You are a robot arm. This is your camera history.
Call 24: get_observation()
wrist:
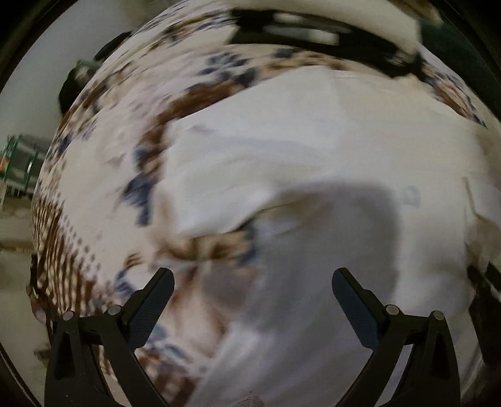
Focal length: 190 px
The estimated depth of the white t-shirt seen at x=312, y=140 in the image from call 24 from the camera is 8.5 inches.
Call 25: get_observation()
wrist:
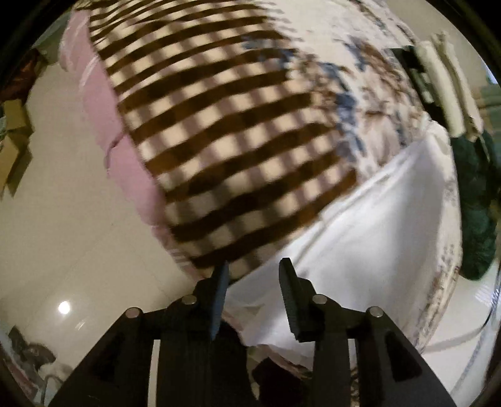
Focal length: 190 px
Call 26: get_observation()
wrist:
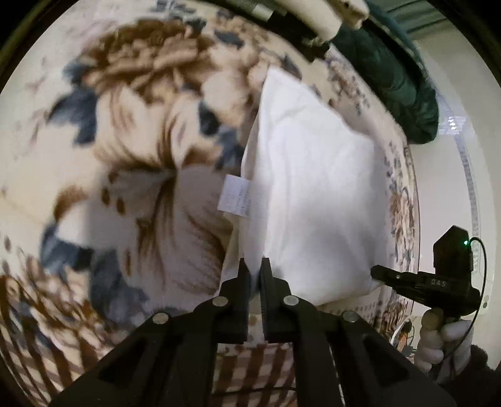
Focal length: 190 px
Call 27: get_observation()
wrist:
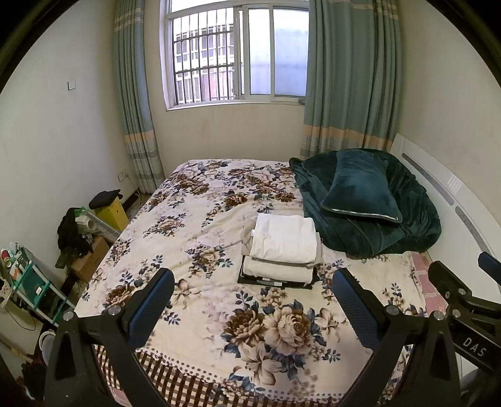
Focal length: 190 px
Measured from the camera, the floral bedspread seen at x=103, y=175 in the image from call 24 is 10.7 inches away.
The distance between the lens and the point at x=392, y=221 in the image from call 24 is 7.1 inches.
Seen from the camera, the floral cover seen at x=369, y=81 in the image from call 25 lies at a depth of 8.0 inches.
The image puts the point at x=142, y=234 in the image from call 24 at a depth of 9.1 inches.
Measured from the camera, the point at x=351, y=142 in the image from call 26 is 10.5 inches away.
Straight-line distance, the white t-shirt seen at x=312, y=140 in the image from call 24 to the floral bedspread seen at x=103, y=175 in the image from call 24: 13.8 inches.
